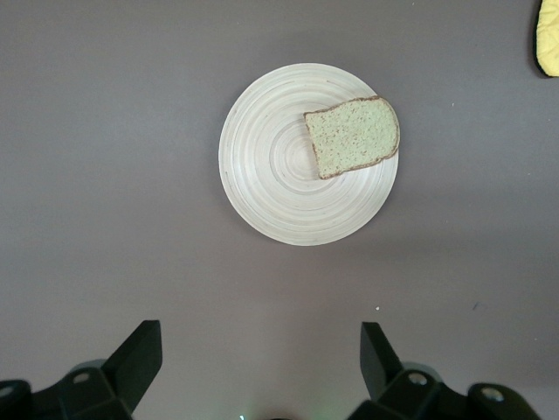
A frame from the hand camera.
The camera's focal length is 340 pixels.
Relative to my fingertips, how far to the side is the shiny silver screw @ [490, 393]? Right 0.069 metres.
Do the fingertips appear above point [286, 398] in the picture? Yes.
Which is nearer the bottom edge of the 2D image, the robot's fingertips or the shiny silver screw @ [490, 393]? The shiny silver screw @ [490, 393].
